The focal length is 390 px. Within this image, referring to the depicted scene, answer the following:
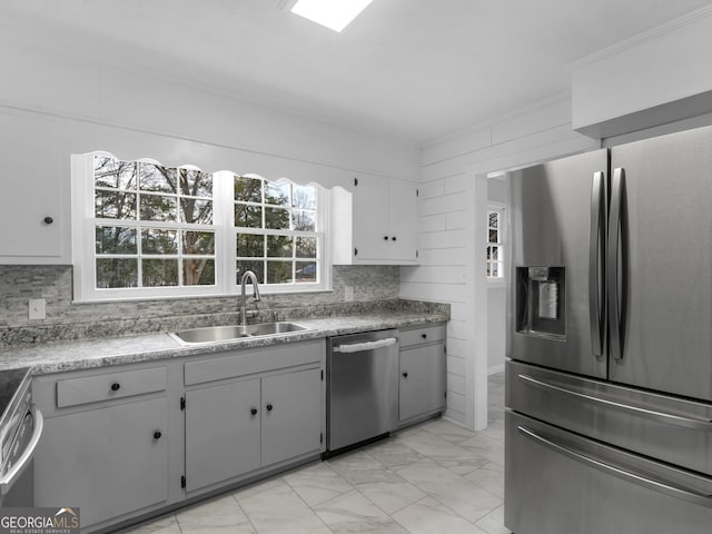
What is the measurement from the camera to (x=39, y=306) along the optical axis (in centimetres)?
220

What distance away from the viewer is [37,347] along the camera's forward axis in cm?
208

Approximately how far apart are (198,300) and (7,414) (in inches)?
61.5

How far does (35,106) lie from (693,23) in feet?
10.6

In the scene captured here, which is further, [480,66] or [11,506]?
[480,66]

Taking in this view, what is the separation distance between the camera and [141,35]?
1967mm

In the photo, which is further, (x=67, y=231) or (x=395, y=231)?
(x=395, y=231)

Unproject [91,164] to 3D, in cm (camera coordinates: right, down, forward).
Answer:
(-166, -65, 243)

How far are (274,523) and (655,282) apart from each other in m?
2.10

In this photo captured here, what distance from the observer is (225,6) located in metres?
1.75

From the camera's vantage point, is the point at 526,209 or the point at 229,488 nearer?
the point at 526,209

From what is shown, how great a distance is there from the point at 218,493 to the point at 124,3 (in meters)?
2.58

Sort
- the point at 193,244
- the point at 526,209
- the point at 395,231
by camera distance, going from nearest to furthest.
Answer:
the point at 526,209 → the point at 193,244 → the point at 395,231

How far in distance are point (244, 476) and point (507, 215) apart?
6.94ft

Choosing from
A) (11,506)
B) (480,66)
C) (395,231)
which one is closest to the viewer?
(11,506)

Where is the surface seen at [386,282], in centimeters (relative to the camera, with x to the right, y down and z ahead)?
(30, 15, 385)

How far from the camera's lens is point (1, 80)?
1.93 meters

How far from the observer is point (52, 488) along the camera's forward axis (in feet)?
5.77

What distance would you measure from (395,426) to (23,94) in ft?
10.2

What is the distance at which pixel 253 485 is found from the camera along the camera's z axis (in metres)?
2.39

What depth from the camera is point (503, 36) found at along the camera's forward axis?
1.98 m

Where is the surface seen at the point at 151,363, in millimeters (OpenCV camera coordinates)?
(-1060, 500, 2012)

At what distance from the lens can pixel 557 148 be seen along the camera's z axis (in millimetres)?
2682
